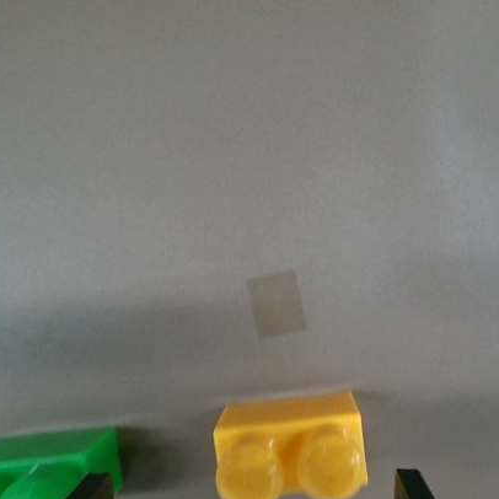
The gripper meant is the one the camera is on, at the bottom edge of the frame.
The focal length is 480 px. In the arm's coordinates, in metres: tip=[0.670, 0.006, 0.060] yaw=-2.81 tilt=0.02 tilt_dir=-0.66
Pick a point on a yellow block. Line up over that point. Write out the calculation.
Yellow block: pixel (289, 452)
Where the gripper would land: (260, 458)
Offset right in the image ≈ 0.012 m
Offset up in the image ≈ -0.002 m
Image right, in the arm's axes = (cos(yaw), sin(yaw)) = (cos(-2.81), sin(-2.81)) = (-0.946, -0.326)
Image up, in the arm's axes = (-sin(yaw), cos(yaw)) = (0.326, -0.946)
Move = offset right * image right + offset up * image up = 0.012 * (-0.946, -0.326) + (-0.002) * (0.326, -0.946) = (-0.012, -0.002) m
Target = tip + move = (0.670, 0.006) + (-0.012, -0.002) = (0.658, 0.004) m
Length of the move = sqrt((-0.012)^2 + (-0.002)^2) = 0.012 m
Already lined up (within 0.02 m)? 0.012 < 0.02, so yes
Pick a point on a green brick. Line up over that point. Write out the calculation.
Green brick: pixel (19, 483)
Where the gripper would land: (260, 458)
Offset right in the image ≈ -0.094 m
Offset up in the image ≈ -0.009 m
Image right, in the arm's axes = (cos(yaw), sin(yaw)) = (cos(-2.81), sin(-2.81)) = (-0.946, -0.326)
Image up, in the arm's axes = (-sin(yaw), cos(yaw)) = (0.326, -0.946)
Move = offset right * image right + offset up * image up = -0.094 * (-0.946, -0.326) + (-0.009) * (0.326, -0.946) = (0.086, 0.039) m
Target = tip + move = (0.670, 0.006) + (0.086, 0.039) = (0.756, 0.045) m
Length of the move = sqrt(0.086^2 + 0.039^2) = 0.094 m
Already lined up (within 0.02 m)? 0.094 >= 0.02, so no
